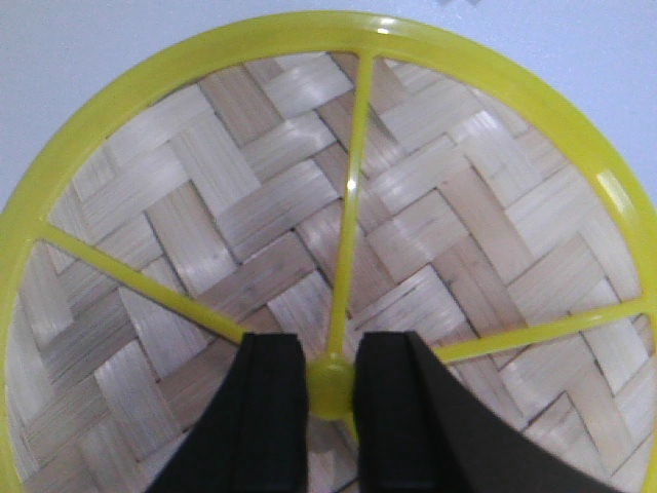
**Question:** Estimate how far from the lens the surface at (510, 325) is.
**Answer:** 0.145 meters

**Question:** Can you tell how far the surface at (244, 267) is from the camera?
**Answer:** 0.145 meters

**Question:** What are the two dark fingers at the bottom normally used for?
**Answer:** They are used for gripping and picking up objects.

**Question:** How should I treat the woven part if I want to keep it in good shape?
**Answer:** Handle it gently and avoid bending or pressing hard on the thin strips, since they could crack or come loose.

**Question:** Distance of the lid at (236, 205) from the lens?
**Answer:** 0.150 meters

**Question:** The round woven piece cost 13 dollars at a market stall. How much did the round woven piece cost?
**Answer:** It cost 13 dollars.

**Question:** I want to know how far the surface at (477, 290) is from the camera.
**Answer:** 0.147 meters

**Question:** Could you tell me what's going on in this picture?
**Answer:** A round woven panel with a yellow rim and yellow spokes fills most of the view, lying against a pale bluish background. Two dark gripper fingers reach in from the bottom edge, on either side of a yellow knob where the spokes meet.

